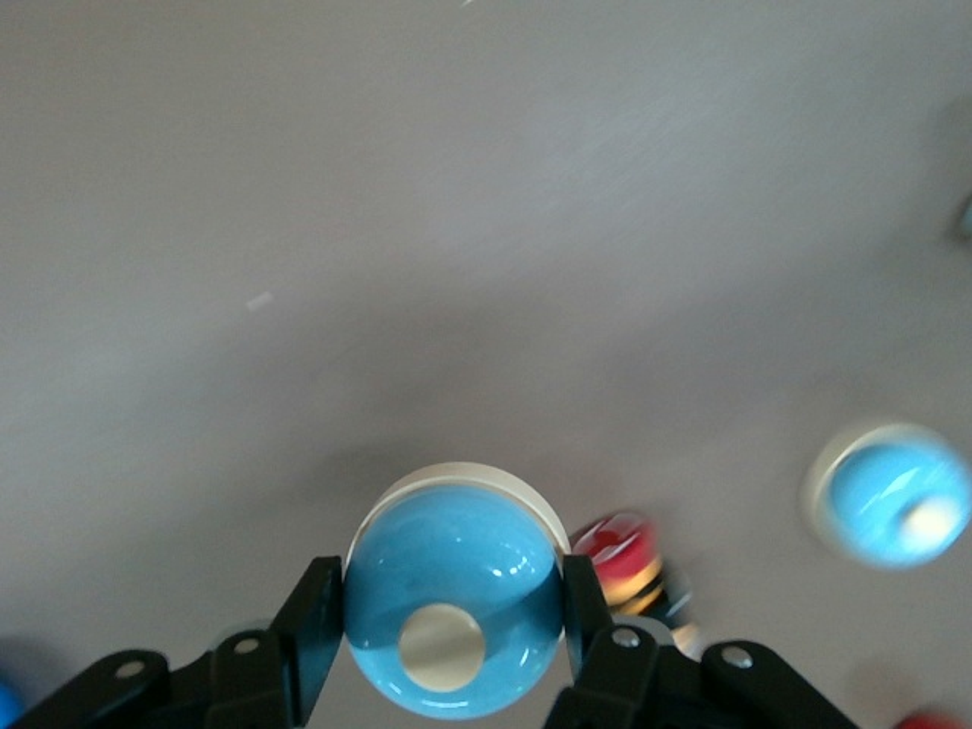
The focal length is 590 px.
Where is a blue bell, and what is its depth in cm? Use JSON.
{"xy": [445, 609], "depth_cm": 12.8}
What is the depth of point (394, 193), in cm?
26.8
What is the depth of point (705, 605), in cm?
30.7
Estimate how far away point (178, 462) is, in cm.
29.6
